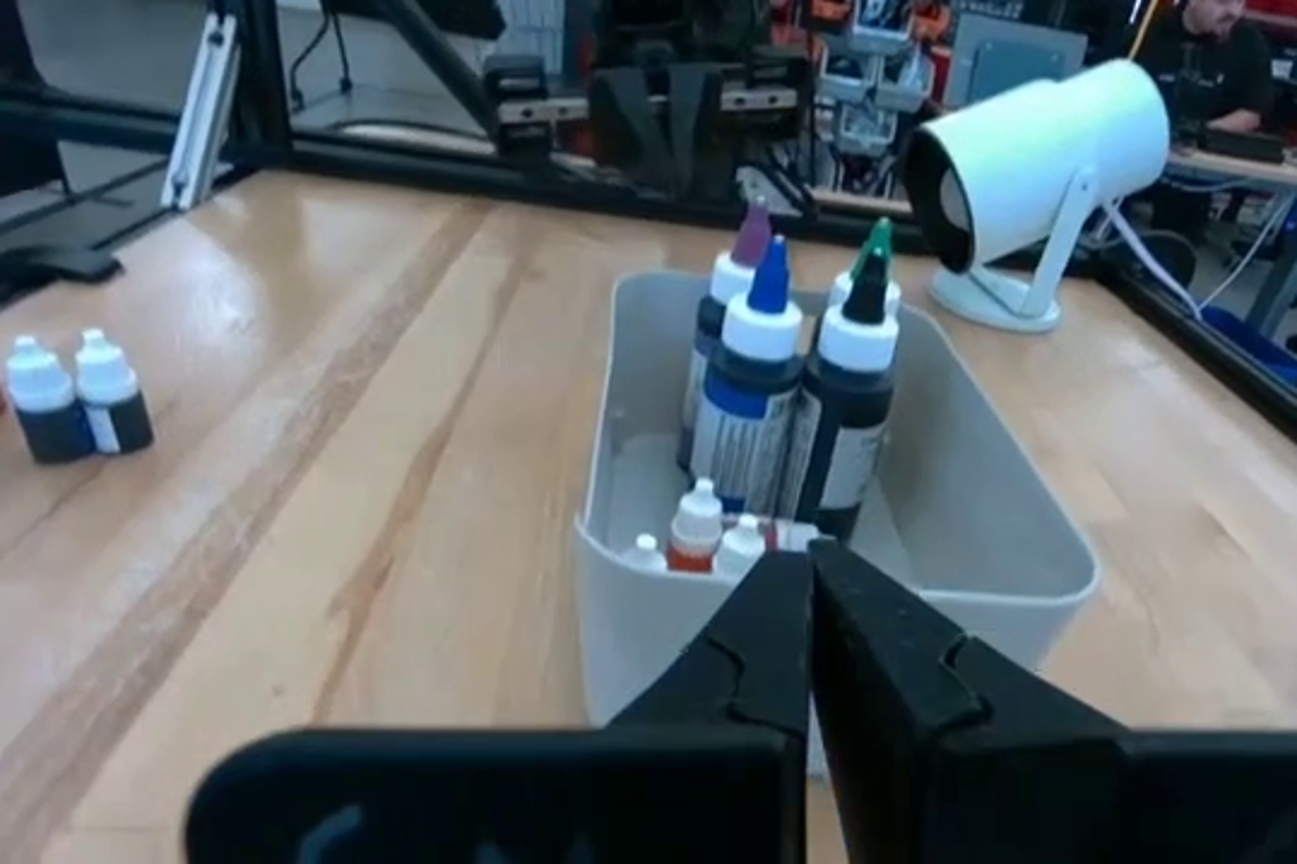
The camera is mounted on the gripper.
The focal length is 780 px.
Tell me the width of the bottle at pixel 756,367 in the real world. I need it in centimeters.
Approximately 3.1 centimeters.
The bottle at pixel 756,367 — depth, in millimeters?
It's 275 millimeters away.
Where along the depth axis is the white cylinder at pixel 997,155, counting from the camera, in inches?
Around 19.9 inches.
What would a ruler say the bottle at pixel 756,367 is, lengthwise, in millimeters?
Roughly 102 millimeters at its longest.
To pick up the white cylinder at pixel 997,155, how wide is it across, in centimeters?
I'd put it at 8.6 centimeters.
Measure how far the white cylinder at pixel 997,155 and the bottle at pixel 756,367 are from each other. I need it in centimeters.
Close to 32.2 centimeters.
